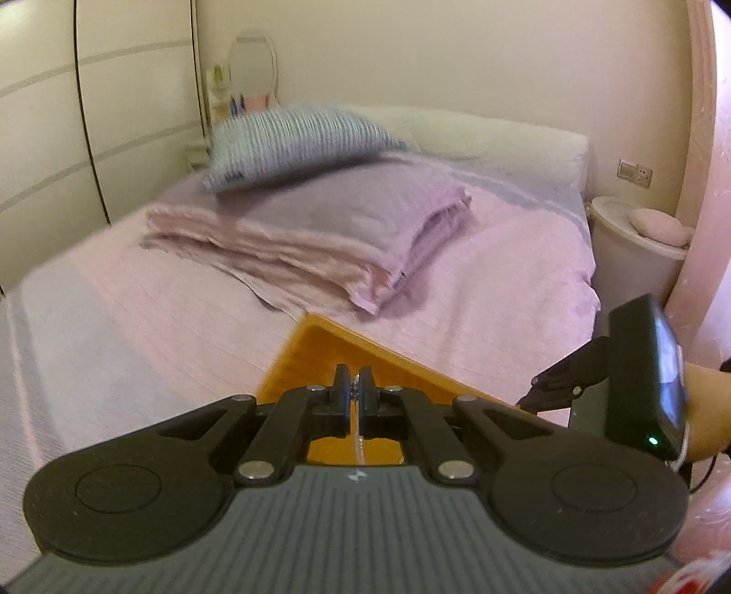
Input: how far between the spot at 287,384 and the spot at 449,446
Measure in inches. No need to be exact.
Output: Roughly 11 inches
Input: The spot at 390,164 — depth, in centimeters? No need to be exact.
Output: Roughly 67 centimeters
